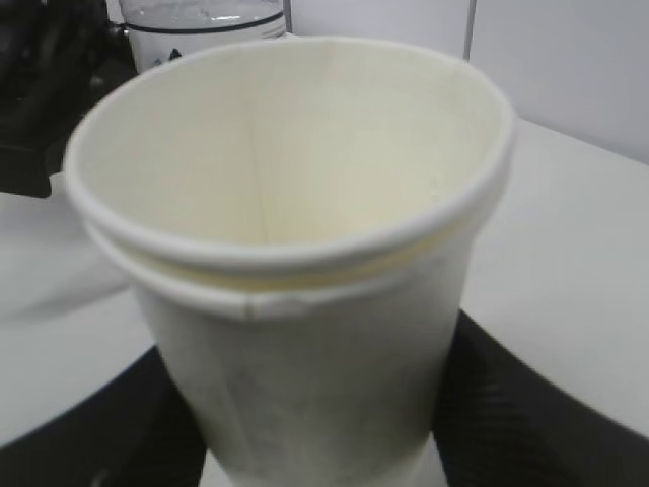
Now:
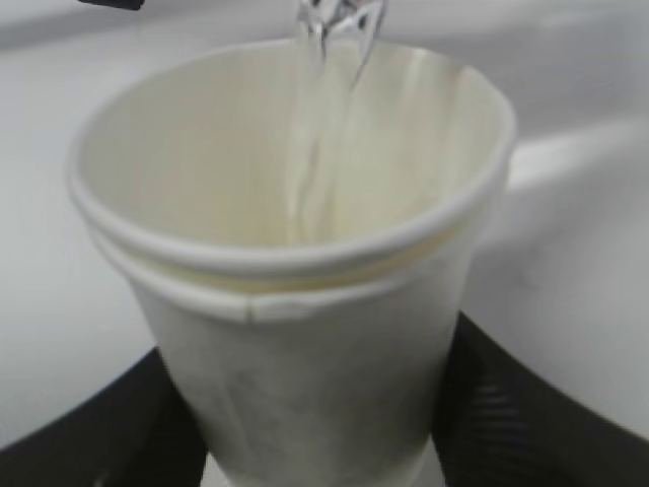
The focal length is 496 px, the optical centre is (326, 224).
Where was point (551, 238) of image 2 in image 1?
hidden
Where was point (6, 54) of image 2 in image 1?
out of view
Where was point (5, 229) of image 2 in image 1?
out of view
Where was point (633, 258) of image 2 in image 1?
hidden
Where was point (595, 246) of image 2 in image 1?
hidden
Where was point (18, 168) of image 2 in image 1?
out of view
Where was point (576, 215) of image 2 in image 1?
hidden
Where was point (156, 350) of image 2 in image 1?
on the gripper
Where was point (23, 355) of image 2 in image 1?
out of view
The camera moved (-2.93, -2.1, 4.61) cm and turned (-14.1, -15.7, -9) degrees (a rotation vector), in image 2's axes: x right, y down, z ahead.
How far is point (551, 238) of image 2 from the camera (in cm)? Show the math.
Match in image 1: hidden, so can't triangulate
Depth: about 19.7 cm
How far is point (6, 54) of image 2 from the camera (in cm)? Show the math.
Match in image 1: out of view, so can't triangulate
Depth: about 36.6 cm
